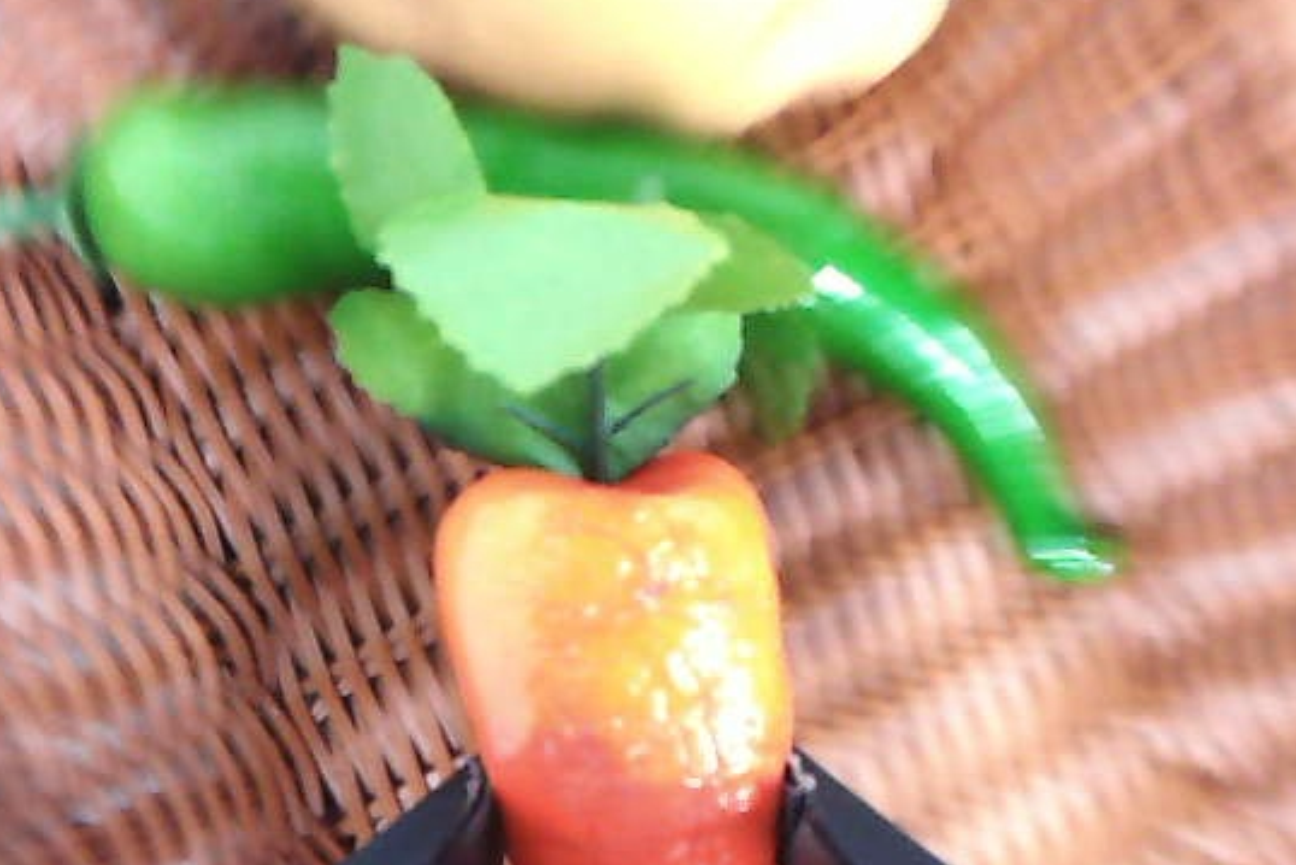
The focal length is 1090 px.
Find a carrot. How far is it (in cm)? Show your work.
Pixel: (625, 728)
Edge pixels: (506, 821), (781, 787)
Span in pixels = √((781 − 506)² + (821 − 787)²) = 277 px
Physical span ≈ 3.0 cm
Distance from the camera = focal length × physical span ÷ span in pixels = 1090 × 3.0 ÷ 277 = 11.8 cm
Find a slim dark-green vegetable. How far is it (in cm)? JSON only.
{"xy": [670, 172], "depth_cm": 16.3}
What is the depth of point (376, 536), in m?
0.191
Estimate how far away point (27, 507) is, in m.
0.159
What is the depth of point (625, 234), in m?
0.124
